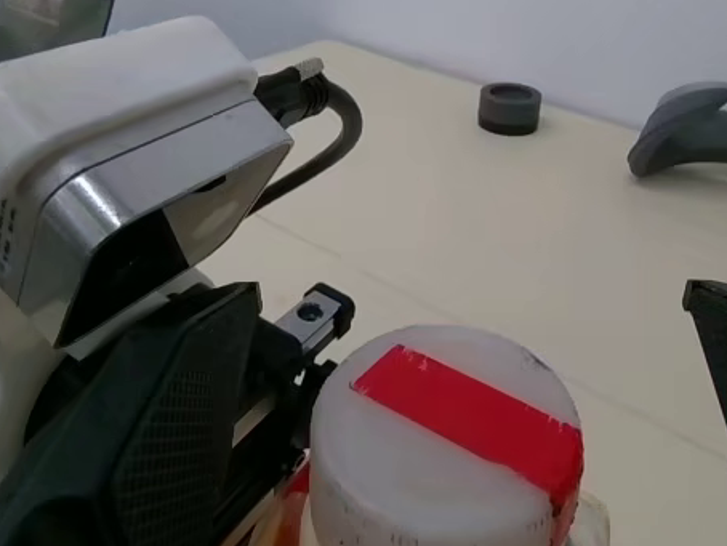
**What's the depth to the white cap seen at (444,476), in cm? Round it.**
~9 centimeters.

**Judging from the image, how far is point (518,351) from the white cap seen at (444,476), in cm? Round it.**
~3 centimeters.

**Looking at this photo, what's the depth of point (471,404), in cm? Round it.**
~10 centimeters.

